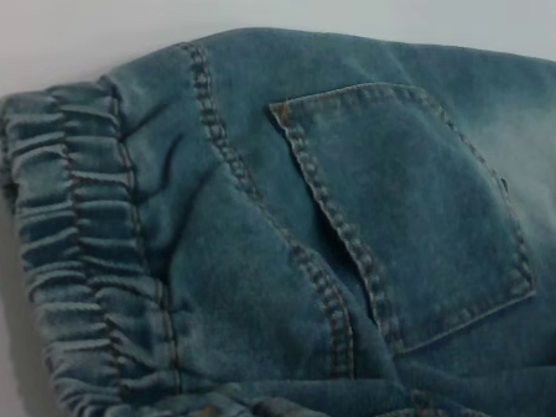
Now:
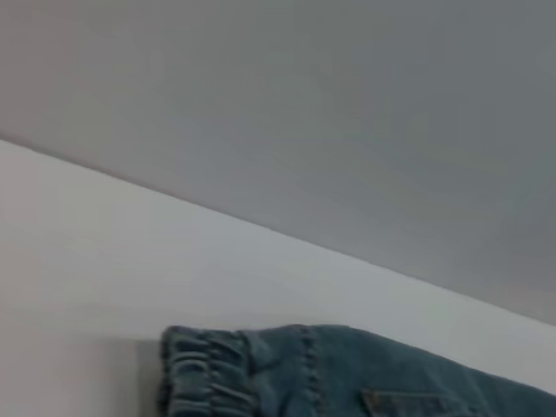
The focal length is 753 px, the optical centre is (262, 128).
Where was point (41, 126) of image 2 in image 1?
out of view
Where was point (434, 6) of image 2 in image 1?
out of view
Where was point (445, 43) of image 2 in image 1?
out of view
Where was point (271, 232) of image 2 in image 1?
out of view
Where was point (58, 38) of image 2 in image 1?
out of view
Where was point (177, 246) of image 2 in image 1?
out of view
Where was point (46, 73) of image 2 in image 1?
out of view
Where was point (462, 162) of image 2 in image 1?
out of view
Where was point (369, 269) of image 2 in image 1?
out of view
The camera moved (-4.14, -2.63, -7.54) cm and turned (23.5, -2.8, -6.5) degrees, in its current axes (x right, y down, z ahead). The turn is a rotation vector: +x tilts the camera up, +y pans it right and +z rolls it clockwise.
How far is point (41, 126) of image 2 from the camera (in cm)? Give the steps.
In image 1: out of view, so can't triangulate
Depth ≈ 40.5 cm
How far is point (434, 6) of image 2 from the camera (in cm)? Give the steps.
In image 1: out of view, so can't triangulate
Depth ≈ 39.6 cm
